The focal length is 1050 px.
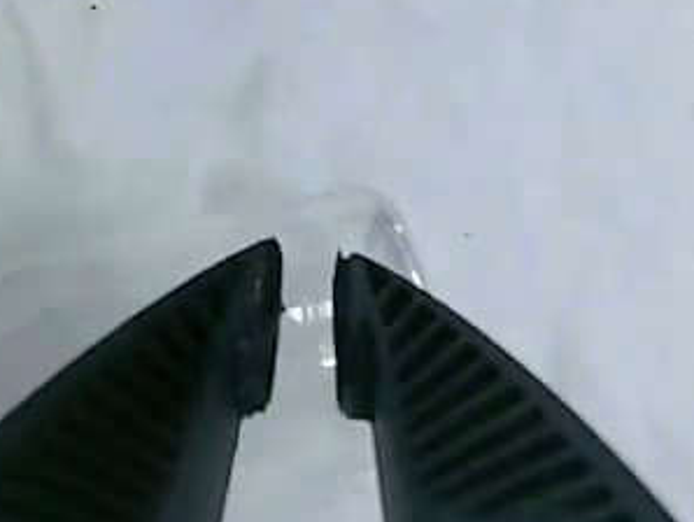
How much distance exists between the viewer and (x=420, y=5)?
0.737 ft

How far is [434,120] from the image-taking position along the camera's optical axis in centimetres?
22.1

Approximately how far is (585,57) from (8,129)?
0.124m

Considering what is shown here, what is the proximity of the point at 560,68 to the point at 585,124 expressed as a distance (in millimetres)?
14

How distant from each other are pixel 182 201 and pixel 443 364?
101 mm

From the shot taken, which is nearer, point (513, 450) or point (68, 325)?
point (513, 450)

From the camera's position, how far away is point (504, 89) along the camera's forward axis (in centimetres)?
22.6

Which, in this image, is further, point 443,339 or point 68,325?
point 68,325

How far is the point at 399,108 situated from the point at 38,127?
7.3 centimetres

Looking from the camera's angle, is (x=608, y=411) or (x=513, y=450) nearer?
(x=513, y=450)

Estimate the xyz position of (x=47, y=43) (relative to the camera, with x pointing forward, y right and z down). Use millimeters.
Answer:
(208, -60, -44)

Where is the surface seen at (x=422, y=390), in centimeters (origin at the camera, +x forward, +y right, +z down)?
(11.5, 0.8, 1.4)

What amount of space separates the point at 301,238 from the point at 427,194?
1.10 inches

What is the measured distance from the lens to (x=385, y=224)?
215mm

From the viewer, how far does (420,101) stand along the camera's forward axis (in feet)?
0.724

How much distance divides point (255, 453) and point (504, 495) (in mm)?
107

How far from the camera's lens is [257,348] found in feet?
0.429

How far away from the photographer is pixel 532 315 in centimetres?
21.7

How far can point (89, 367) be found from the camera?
0.114 m

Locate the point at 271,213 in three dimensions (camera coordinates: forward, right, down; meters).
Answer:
(0.211, -0.015, -0.009)

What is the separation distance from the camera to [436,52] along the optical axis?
223 mm
